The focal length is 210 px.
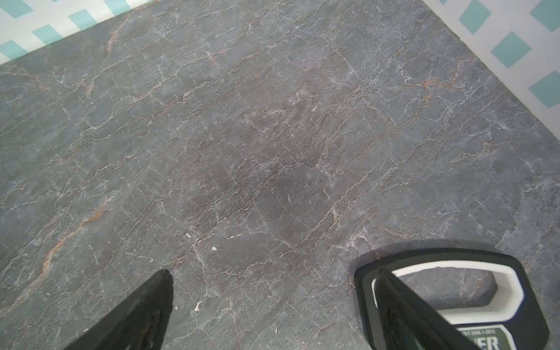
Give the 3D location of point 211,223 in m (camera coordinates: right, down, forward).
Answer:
(-0.070, 0.045, 0.213)

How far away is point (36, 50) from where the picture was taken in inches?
11.70

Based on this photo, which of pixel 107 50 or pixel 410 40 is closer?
pixel 410 40

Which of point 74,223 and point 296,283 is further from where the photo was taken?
point 74,223

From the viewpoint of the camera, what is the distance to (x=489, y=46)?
0.897 ft

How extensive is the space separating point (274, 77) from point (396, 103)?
0.142 metres

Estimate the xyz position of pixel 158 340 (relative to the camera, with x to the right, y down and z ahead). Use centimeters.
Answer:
(-4.9, 6.1, 8.6)

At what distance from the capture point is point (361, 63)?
252 mm

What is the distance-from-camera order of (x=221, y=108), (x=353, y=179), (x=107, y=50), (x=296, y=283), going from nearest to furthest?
(x=296, y=283) → (x=353, y=179) → (x=221, y=108) → (x=107, y=50)

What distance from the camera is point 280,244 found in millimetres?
204

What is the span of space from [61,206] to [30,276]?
0.220 ft

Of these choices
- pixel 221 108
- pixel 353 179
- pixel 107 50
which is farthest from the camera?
pixel 107 50

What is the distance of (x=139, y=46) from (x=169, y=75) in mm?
74

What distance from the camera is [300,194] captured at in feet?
0.706

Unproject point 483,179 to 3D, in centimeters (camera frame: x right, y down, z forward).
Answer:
(19.3, 0.3, 20.8)

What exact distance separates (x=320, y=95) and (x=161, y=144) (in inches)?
7.59

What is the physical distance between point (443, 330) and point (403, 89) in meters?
0.238

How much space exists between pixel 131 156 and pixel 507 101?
416 millimetres

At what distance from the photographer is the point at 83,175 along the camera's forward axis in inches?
9.32

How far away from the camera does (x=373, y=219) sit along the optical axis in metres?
0.205

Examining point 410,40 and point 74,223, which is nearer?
point 74,223

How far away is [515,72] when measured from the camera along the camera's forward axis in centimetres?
26.1

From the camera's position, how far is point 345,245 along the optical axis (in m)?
0.200
